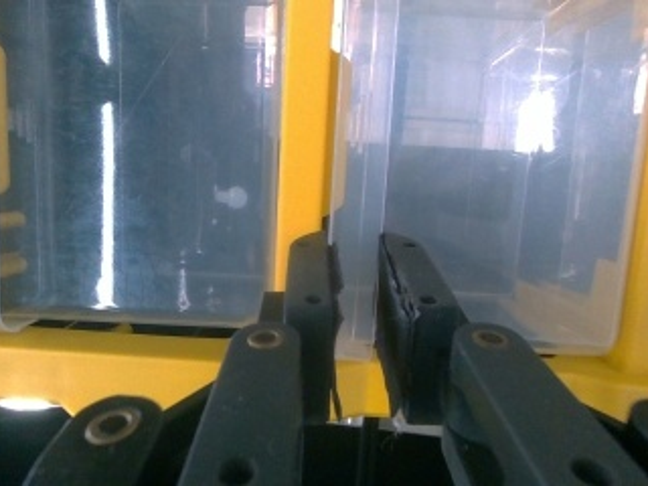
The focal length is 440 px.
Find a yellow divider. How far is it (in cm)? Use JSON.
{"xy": [306, 130], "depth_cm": 9.1}
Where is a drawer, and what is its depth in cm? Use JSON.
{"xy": [478, 173], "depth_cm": 10.0}
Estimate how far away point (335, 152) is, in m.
0.091
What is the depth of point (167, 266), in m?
0.101
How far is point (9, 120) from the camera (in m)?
0.111
